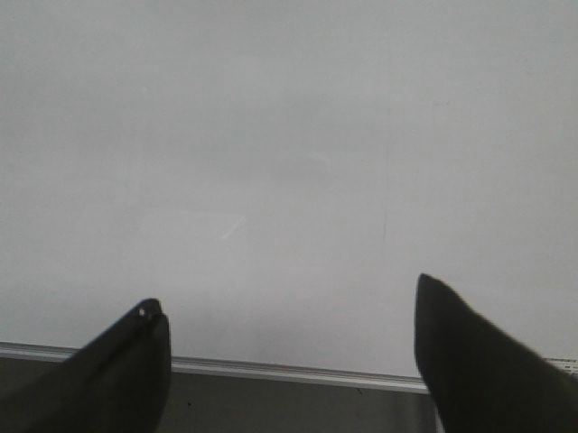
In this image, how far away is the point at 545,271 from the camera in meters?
0.34

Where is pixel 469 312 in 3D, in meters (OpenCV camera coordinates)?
(0.040, 0.024, 0.099)

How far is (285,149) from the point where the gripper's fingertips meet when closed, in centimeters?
19.9

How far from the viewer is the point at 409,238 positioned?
0.33 m

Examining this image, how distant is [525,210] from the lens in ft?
1.04

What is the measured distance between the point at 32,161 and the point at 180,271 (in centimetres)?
13.1

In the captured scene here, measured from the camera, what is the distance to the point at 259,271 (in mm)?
350

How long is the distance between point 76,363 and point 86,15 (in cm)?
24.9

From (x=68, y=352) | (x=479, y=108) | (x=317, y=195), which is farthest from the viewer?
(x=68, y=352)

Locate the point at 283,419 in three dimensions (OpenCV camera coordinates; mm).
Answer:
(-7, 484, 1013)

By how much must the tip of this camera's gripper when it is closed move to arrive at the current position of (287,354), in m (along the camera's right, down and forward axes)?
(-0.002, 0.098, 0.275)

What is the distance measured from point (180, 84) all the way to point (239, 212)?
0.322ft

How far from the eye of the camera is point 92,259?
35.2cm

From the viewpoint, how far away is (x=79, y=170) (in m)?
0.32

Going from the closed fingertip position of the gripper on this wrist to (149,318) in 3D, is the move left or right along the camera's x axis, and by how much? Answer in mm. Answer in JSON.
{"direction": "left", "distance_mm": 34}

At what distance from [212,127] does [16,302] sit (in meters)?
0.23

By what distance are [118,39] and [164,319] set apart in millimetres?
221

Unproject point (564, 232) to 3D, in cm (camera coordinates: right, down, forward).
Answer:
(20.1, 1.9, 32.4)

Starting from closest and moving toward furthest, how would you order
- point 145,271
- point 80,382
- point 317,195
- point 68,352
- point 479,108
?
point 80,382, point 479,108, point 317,195, point 145,271, point 68,352

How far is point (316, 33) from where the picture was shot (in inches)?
10.55

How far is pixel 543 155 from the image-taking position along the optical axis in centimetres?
29.7

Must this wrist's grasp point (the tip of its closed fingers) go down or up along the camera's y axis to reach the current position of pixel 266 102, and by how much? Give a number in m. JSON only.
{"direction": "up", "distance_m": 0.099}

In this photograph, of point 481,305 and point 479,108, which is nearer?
point 479,108

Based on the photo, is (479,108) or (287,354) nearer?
(479,108)

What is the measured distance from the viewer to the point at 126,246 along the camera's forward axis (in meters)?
0.34

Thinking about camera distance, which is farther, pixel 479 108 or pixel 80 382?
pixel 479 108

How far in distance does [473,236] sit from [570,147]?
8.5 centimetres
